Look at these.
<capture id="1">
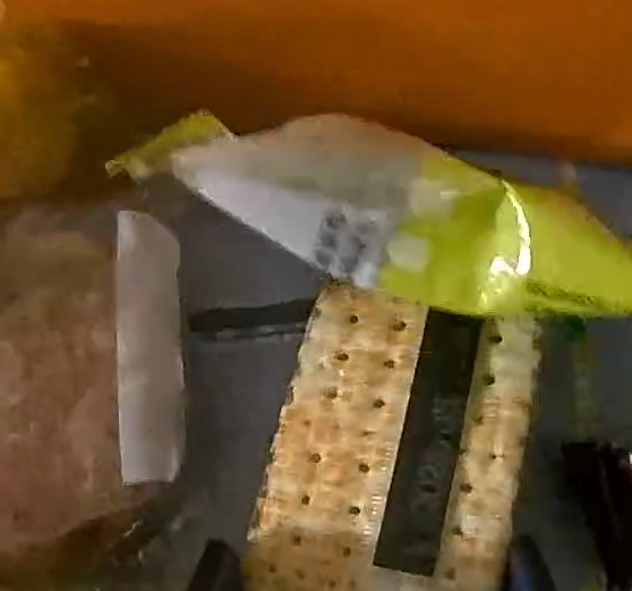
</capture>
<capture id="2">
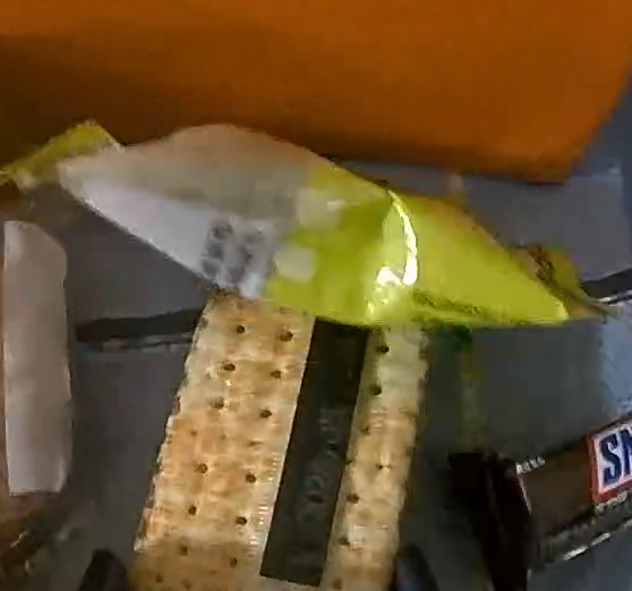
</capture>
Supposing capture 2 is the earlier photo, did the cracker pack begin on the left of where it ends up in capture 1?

yes

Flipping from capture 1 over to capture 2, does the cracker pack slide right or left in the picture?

left

